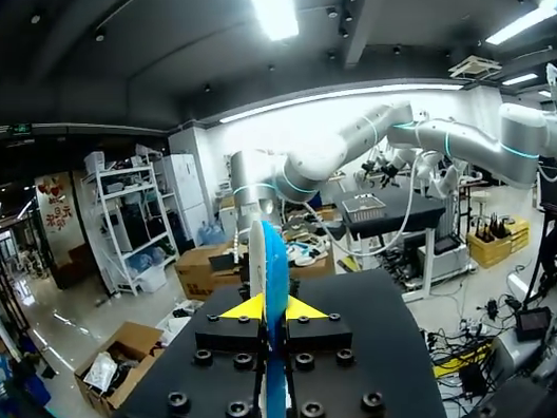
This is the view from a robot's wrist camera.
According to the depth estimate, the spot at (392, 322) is 0.46m from the camera.
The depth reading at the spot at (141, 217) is 2.95m.
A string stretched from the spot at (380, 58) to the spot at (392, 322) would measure 5.00m.
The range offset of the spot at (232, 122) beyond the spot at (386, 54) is 1.36m.
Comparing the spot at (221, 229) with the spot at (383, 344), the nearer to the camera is the spot at (383, 344).
